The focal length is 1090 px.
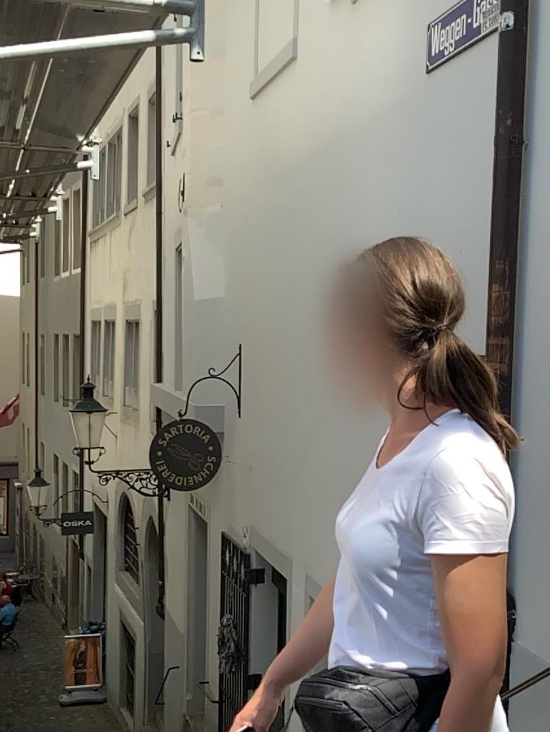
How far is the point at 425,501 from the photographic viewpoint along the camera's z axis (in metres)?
1.47

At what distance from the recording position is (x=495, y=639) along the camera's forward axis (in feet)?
4.63

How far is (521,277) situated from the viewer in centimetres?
383

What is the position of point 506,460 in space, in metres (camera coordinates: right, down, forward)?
(0.31, 0.13, 1.44)

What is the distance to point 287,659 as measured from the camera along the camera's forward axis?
6.28ft

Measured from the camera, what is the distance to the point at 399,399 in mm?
1609

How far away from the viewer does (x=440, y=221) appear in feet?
14.6

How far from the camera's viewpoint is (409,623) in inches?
59.1

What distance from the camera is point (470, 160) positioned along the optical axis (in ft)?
14.3

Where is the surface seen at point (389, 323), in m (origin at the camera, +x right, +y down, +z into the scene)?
(0.16, -0.06, 1.56)

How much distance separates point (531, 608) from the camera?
378cm
